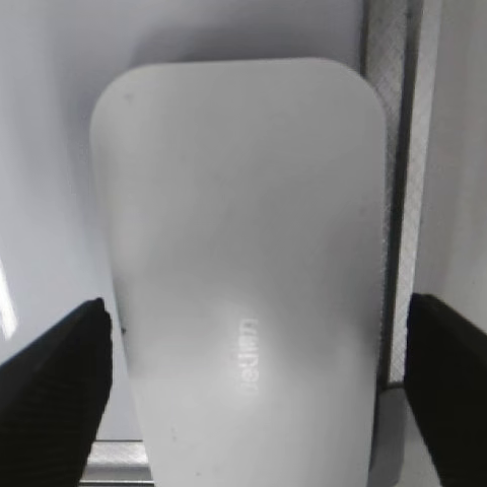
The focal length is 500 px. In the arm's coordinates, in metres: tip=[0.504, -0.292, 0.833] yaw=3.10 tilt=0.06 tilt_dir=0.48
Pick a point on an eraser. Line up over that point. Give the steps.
Eraser: at (244, 274)
Spot straight below the gripper: (256, 329)
Gap right in the image: about -0.003 m
Gap up in the image: about 0.016 m
Image right, in the arm's axes = (cos(yaw), sin(yaw)) = (cos(3.10), sin(3.10)) = (-0.999, 0.042)
Image up, in the arm's axes = (-sin(yaw), cos(yaw)) = (-0.042, -0.999)
Move = gap right * image right + gap up * image up = -0.003 * (-0.999, 0.042) + 0.016 * (-0.042, -0.999) = (0.002, -0.016) m
New position = tip + move = (0.504, -0.292) + (0.002, -0.016) = (0.506, -0.308) m
Distance to move = sqrt(0.002^2 + (-0.016)^2) = 0.016 m
Lined up already (within 0.02 m)? 0.016 < 0.02, so yes
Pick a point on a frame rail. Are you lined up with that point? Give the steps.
Frame rail: at (400, 152)
Spot straight below the gripper: (256, 329)
Gap right in the image: about 0.037 m
Gap up in the image: about 0.037 m
Image right, in the arm's axes = (cos(yaw), sin(yaw)) = (cos(3.10), sin(3.10)) = (-0.999, 0.042)
Image up, in the arm's axes = (-sin(yaw), cos(yaw)) = (-0.042, -0.999)
Move = gap right * image right + gap up * image up = 0.037 * (-0.999, 0.042) + 0.037 * (-0.042, -0.999) = (-0.039, -0.035) m
New position = tip + move = (0.504, -0.292) + (-0.039, -0.035) = (0.465, -0.327) m
Distance to move = sqrt((-0.039)^2 + (-0.035)^2) = 0.052 m
Lined up (within 0.02 m)? 0.052 >= 0.02, so no
